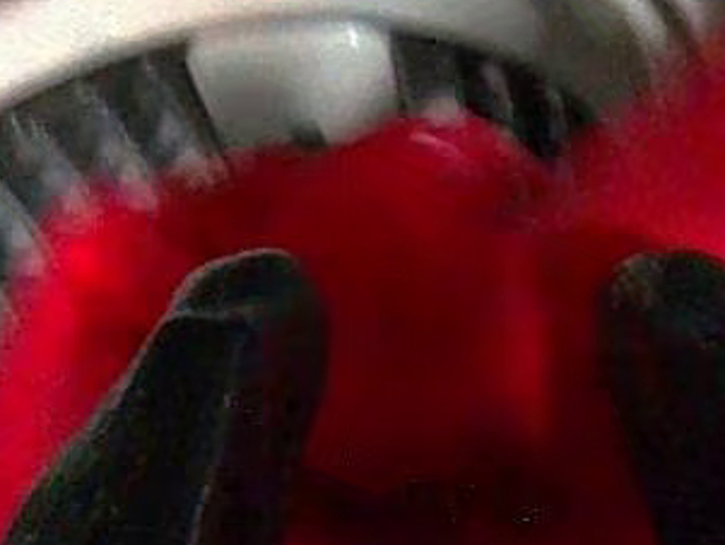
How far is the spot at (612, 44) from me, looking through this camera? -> Approximately 14.5 inches.
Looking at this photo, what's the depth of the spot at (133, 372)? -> It's 2.8 inches away.
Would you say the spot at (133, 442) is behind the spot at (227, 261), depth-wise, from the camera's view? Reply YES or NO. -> NO
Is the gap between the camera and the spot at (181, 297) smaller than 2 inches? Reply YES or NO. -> NO
